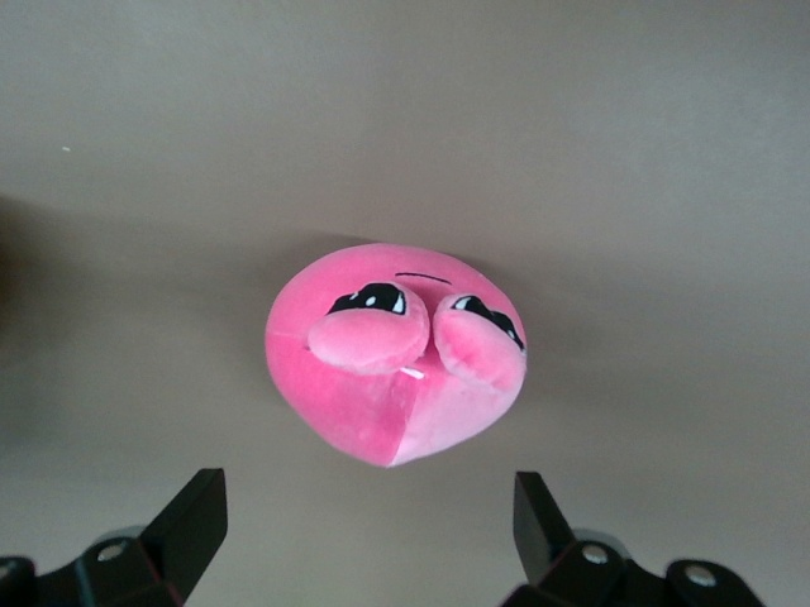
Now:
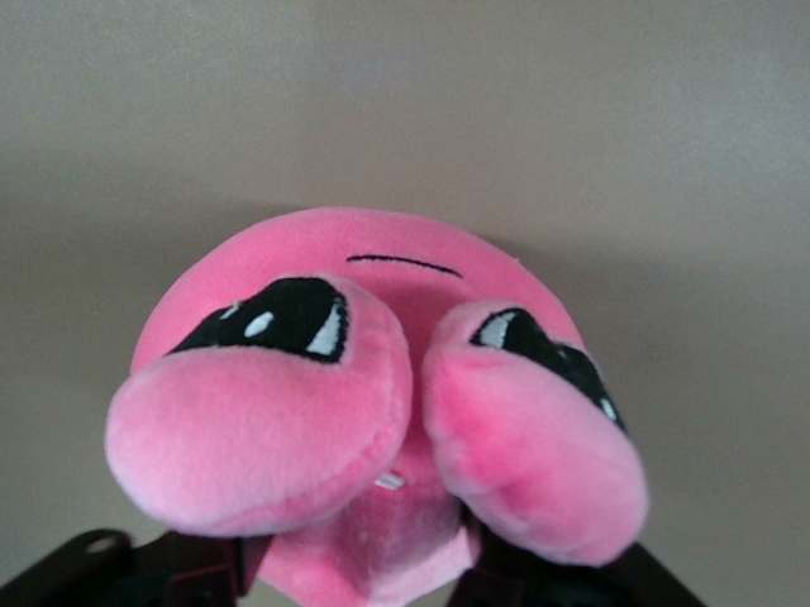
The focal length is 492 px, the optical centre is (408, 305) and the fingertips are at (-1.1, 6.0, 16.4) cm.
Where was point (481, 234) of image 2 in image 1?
[464, 258]
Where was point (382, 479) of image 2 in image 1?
[414, 373]
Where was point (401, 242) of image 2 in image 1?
[421, 266]
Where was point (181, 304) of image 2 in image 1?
[304, 294]
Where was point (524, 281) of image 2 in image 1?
[484, 284]
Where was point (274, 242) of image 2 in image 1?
[356, 263]
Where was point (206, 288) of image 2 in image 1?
[320, 285]
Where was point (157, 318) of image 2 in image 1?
[286, 302]
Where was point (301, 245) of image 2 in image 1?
[372, 266]
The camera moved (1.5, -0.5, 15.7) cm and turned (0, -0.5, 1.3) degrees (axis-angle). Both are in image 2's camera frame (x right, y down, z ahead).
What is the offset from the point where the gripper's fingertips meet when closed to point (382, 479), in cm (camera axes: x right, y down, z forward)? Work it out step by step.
Same point in image 1: (414, 373)
Lens distortion: small
Without the rotation = (414, 373) rotated by (0, 0.5, -1.3) degrees = (420, 373)
Parallax in y = 373 - 479 = -106 px
Pixels from centre = 373 - 305 = 68 px
Depth = (focal length · move down - pixels from centre · move ahead) / parallax = (492 · (-0.5) - 68 · 15.7) / (-106) = (-246 - 1067.6) / (-106) = -1313.6 / (-106) = 12.4 cm
Right of the camera = (x - centre x) · depth / focal length = (382 - 408) · 12.4 / 492 = -0.7 cm
Down from the camera = (y - centre y) · depth / focal length = (479 - 305) · 12.4 / 492 = 4.4 cm
Offset = (right, down, depth) - fingertips = (-0.7, 4.4, 12.4) - (-1.1, 6.0, 16.4) = (0.4, -1.6, -4.0) cm
Between the fingers? no
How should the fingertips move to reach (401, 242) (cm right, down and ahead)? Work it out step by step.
Same point in image 1: (421, 266)
Lens distortion: small, but there's too little parallax to triangulate reliably
Estimated depth ≈ 15.1 cm
Right of the camera = (x - centre x) · depth / focal length = (401 - 408) · 15.1 / 492 = -0.2 cm
Down from the camera = (y - centre y) · depth / focal length = (242 - 305) · 15.1 / 492 = -1.9 cm
Offset = (right, down, depth) - fingertips = (-0.2, -1.9, 15.1) - (-1.1, 6.0, 16.4) = (0.9, -7.9, -1.3) cm
Between the fingers? no
